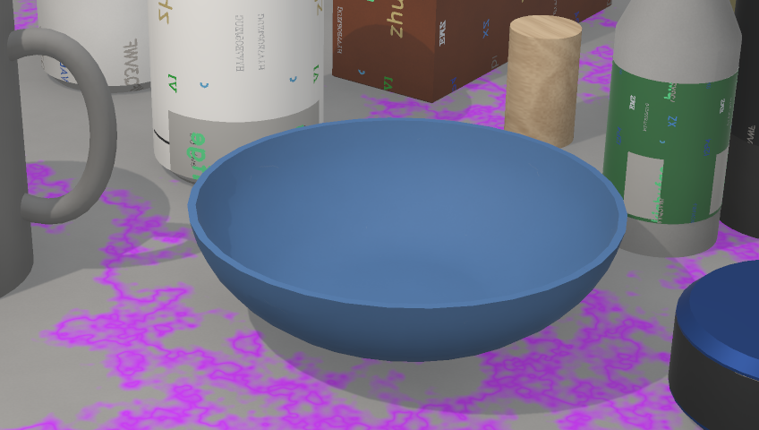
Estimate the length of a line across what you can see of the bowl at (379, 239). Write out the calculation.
True span ≈ 14.7 cm
Edges: (196, 239), (621, 239)
Span in pixels = 621 − 196 = 425 px
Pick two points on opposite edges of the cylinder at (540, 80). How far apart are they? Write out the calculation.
True span ≈ 3.2 cm
Edges: (506, 78), (576, 83)
Span in pixels = √((576 − 506)² + (83 − 78)²) = 70 px
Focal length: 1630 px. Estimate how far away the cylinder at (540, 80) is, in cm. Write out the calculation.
Distance = focal length × true span / span in pixels = 1630 × 3.2 / 70 = 74.5 cm
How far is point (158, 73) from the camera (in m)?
0.688
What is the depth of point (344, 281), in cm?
61.8
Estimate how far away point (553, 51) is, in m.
0.724
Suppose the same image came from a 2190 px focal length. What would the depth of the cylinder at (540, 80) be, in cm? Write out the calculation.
Distance = focal length × true span / span in pixels = 2190 × 3.2 / 70 = 100.1 cm
